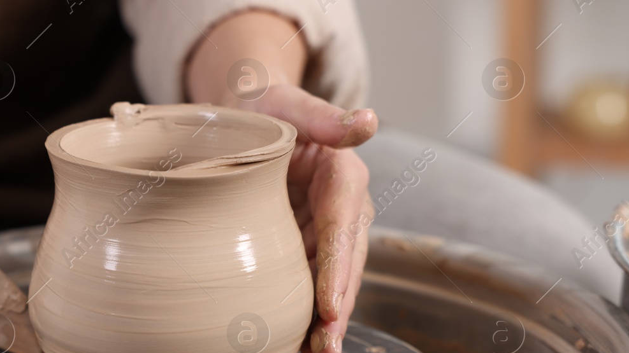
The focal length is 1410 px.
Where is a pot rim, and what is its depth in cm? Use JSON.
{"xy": [180, 114], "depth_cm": 71.4}
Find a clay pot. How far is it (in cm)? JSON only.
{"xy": [170, 271], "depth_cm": 62.9}
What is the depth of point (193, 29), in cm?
89.0
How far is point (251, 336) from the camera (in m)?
0.636
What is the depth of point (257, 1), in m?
0.875
